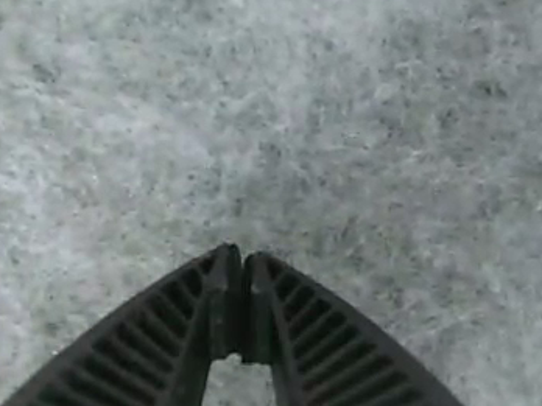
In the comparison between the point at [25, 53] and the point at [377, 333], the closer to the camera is the point at [377, 333].
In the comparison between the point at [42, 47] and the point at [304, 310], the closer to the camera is the point at [304, 310].
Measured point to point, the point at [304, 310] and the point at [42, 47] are 7.0 centimeters apart.
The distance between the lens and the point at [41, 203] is 13.4 centimeters.
